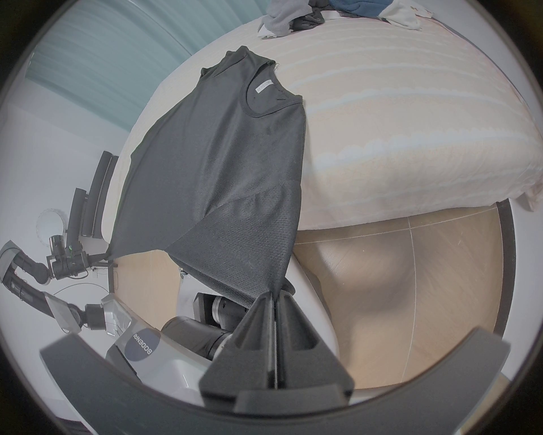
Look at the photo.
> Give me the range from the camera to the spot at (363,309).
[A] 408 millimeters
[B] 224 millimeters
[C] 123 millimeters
A
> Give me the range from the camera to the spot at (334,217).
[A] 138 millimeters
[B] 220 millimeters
B
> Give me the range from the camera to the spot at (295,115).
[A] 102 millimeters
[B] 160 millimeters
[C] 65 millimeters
B
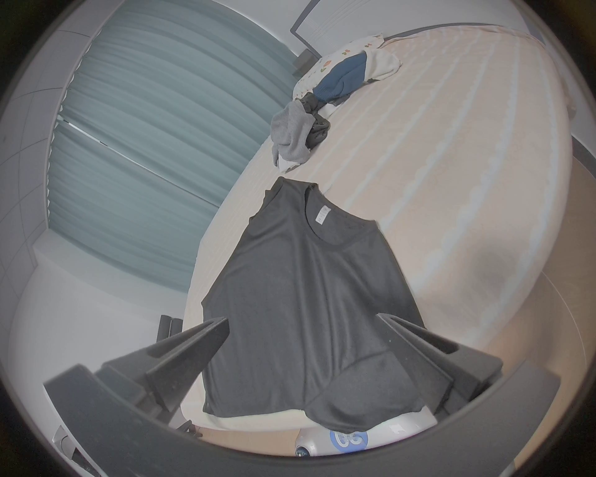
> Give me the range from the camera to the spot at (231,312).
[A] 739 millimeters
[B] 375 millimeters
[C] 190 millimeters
B
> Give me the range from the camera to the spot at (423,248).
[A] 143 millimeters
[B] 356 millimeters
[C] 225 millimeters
A
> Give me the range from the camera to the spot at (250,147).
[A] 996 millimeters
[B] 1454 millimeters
B
